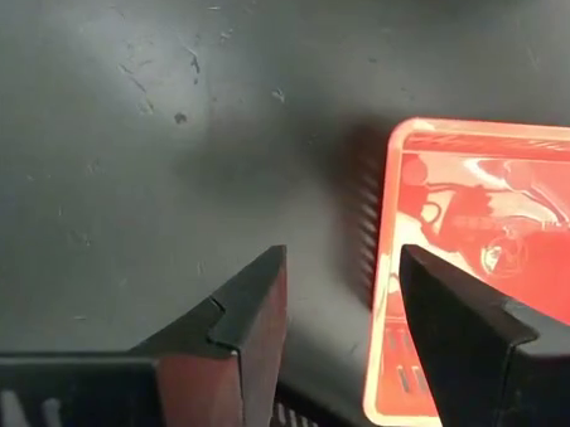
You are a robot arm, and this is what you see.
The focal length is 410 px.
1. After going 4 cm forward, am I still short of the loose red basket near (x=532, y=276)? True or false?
true
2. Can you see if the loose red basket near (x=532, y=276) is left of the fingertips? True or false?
false
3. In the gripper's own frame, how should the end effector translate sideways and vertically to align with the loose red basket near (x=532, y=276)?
right 9.9 cm / down 5.3 cm
